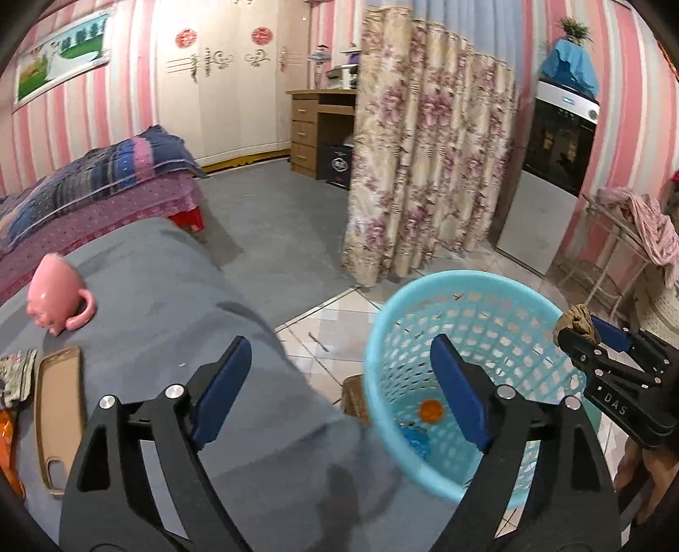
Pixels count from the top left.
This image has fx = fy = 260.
The estimated depth of the spot at [483, 400] from the camera is 2.6 in.
In this image, the depth of the spot at [259, 269] is roughly 42.5 in.
The spot at [330, 235] has a depth from the camera of 52.5 in.
